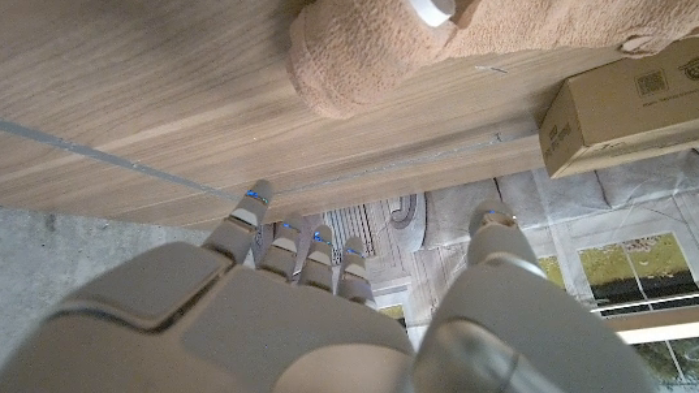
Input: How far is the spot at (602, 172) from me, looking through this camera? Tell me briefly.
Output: About 25 in from the camera.
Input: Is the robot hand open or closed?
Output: Open
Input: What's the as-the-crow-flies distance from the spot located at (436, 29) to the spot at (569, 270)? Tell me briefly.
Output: ~27 in
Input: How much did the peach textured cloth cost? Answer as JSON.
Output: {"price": null, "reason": "can't tell from the photo"}
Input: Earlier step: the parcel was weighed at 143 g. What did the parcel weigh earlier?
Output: The parcel weighed 143 g.
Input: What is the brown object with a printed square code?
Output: A cardboard box
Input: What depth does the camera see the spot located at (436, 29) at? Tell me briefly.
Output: The spot located at (436, 29) sits about 5 in away.
